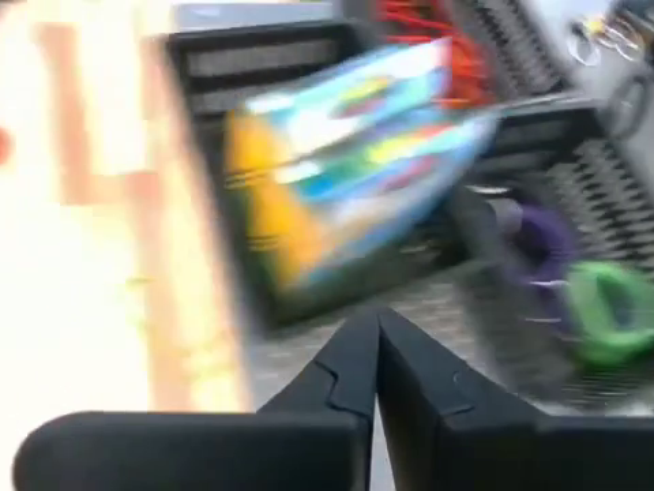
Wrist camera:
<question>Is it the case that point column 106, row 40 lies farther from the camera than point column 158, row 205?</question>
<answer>Yes</answer>
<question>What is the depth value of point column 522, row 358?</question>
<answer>23.4 cm</answer>
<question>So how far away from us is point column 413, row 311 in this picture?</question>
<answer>23.7 cm</answer>
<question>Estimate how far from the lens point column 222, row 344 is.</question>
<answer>34.1 cm</answer>
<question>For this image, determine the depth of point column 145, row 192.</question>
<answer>37.9 cm</answer>
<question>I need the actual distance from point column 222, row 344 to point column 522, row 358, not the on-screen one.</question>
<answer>21.4 cm</answer>
